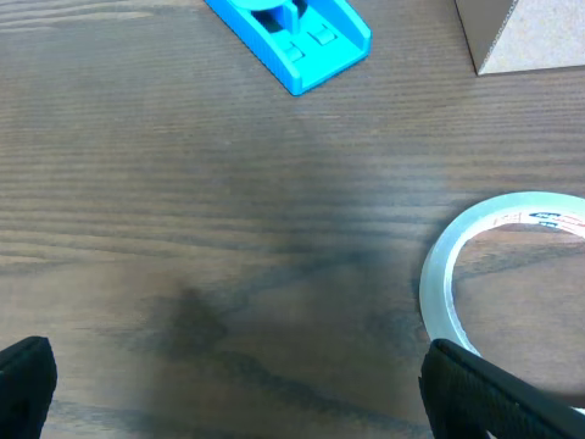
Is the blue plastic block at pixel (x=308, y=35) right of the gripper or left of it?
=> right
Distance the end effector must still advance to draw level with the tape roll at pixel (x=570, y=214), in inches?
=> 3.0
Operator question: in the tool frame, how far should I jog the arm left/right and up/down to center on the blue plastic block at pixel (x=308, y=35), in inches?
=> 1.7 right and 2.6 up
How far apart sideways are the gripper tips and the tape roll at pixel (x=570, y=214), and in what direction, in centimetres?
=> 14.0 right
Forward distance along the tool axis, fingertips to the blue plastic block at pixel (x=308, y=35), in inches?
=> 7.1
